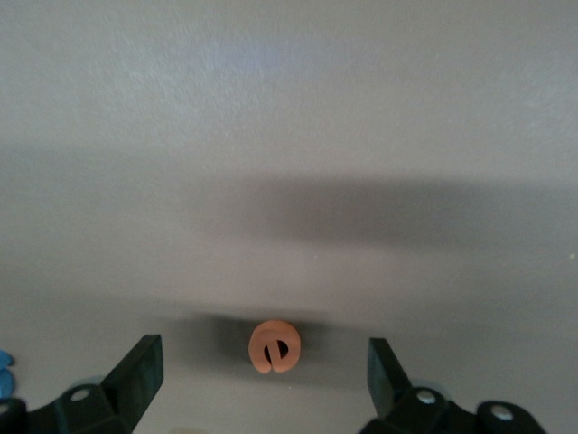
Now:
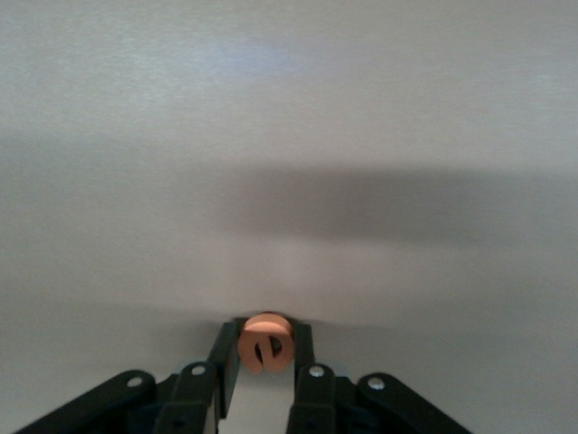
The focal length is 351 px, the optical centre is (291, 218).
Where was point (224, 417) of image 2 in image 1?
on the gripper
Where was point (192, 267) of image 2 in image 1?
[206, 269]
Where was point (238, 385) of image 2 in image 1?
[246, 382]
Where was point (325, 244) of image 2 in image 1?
[331, 250]
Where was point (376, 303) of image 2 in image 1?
[377, 306]
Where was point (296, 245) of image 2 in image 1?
[304, 250]
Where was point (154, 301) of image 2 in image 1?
[169, 300]
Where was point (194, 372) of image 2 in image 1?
on the gripper
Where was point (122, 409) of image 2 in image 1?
on the gripper
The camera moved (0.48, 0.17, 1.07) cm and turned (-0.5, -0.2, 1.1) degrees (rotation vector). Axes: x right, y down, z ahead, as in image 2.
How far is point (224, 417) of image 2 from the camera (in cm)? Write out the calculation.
In image 1: it moves with the camera, so can't triangulate
Depth ≈ 12.8 cm
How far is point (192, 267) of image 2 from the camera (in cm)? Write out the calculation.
In image 1: (206, 269)
Lens distortion: small
Corrected for the turn = (206, 269) rotated by (0.5, 0.2, -1.1) degrees = (208, 267)
Parallax in x = 208 − 192 = 16 px
Pixels from centre = 208 − 291 = -83 px
Depth = (focal length × move right − pixels from centre × move ahead) / parallax = (351 × 0.48 − (-83) × 1.07) / 16 = (168.48 − (-88.81)) / 16 = 257.29 / 16 = 16.1 cm
